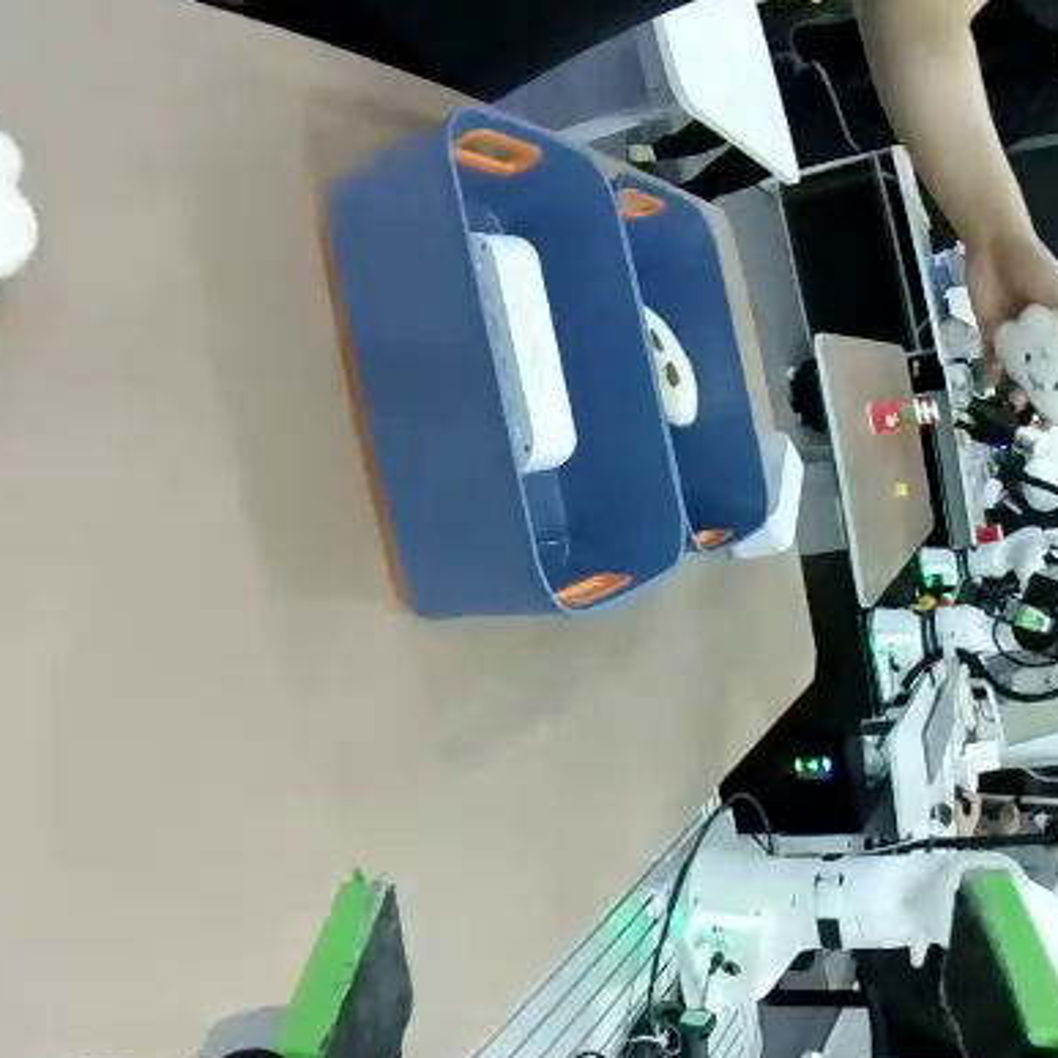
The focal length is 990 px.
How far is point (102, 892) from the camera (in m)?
0.338
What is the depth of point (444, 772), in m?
0.546
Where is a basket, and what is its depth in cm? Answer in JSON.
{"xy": [403, 419], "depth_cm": 49.5}
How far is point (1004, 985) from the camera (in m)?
0.113
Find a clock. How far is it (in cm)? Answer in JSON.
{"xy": [520, 351], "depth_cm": 50.8}
